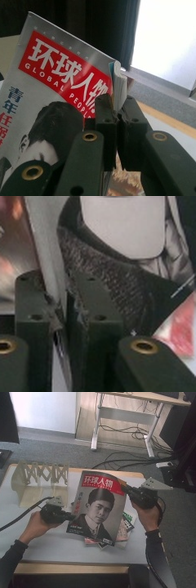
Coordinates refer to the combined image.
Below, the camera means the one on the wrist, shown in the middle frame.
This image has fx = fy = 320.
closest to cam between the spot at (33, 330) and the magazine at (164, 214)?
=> the spot at (33, 330)
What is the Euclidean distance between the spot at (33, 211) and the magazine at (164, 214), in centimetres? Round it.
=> 10 centimetres
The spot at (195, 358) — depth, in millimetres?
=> 231 millimetres
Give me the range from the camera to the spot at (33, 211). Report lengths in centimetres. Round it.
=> 9 centimetres
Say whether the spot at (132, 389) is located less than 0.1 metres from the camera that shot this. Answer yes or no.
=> yes
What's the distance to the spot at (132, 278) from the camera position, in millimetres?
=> 168 millimetres
